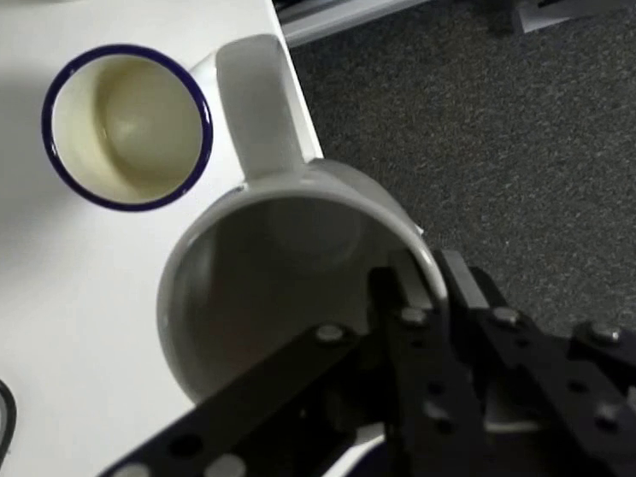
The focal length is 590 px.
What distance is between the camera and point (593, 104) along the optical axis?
1320 mm

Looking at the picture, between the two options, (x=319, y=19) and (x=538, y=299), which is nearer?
(x=319, y=19)

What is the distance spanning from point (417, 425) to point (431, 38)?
1.282 metres

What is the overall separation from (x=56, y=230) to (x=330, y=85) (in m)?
0.953

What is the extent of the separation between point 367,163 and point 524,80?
1.289ft

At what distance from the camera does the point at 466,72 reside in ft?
4.215

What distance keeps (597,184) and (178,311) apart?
139.9 centimetres

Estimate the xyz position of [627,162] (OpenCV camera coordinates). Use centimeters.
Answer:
(71.9, -17.7, 136.3)

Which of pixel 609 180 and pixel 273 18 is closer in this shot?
pixel 273 18

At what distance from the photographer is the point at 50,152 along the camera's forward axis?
12.43 inches

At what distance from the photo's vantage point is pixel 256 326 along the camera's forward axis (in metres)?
0.197

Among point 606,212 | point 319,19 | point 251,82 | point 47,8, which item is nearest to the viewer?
point 251,82

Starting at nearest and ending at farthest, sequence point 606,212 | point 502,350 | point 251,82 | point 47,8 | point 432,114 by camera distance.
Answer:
1. point 502,350
2. point 251,82
3. point 47,8
4. point 432,114
5. point 606,212

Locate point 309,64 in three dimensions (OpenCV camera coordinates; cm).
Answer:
(-1.9, -38.0, 126.3)

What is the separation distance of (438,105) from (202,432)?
1.285 meters

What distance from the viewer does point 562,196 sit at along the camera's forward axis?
1375 mm

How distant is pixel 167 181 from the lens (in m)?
0.393

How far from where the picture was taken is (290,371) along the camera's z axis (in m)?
0.111

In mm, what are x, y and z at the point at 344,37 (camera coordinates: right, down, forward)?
(57, -436, 1251)

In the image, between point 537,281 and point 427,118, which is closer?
point 427,118

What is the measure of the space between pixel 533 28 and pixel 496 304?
1203 millimetres

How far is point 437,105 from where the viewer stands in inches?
51.24

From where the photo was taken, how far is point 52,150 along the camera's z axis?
316 mm
